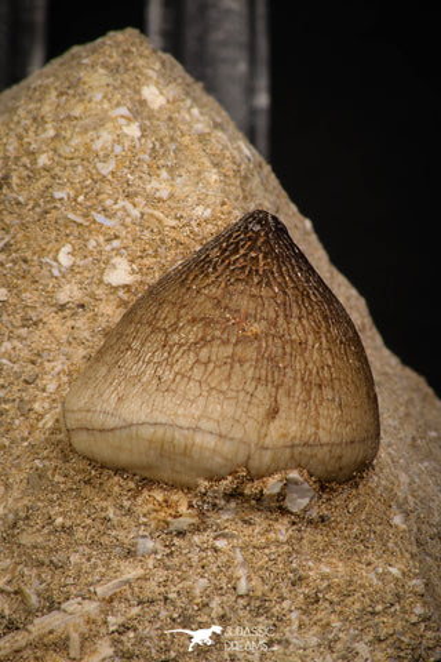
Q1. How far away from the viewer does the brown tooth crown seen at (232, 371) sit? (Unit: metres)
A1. About 0.062m from the camera.

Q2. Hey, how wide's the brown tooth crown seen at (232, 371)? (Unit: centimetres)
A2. I'd estimate 1.9cm.

